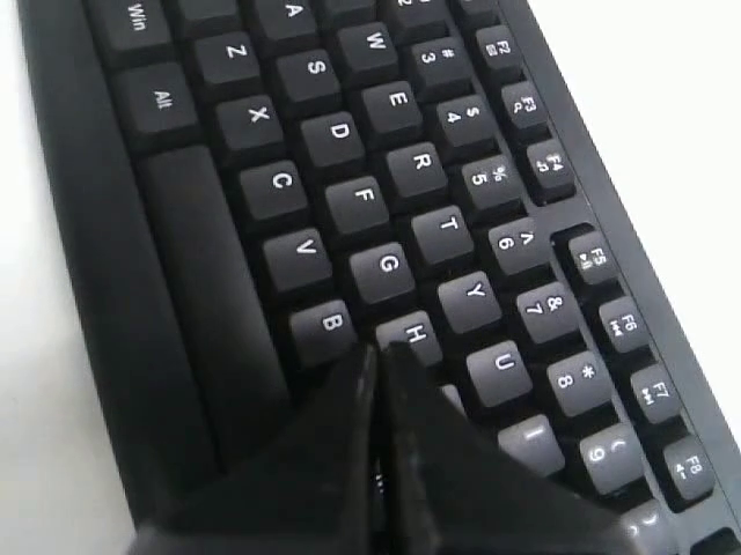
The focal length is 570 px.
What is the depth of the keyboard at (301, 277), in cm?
14.7
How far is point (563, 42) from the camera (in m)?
0.20
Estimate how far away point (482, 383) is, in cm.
13.7
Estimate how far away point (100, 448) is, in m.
0.13
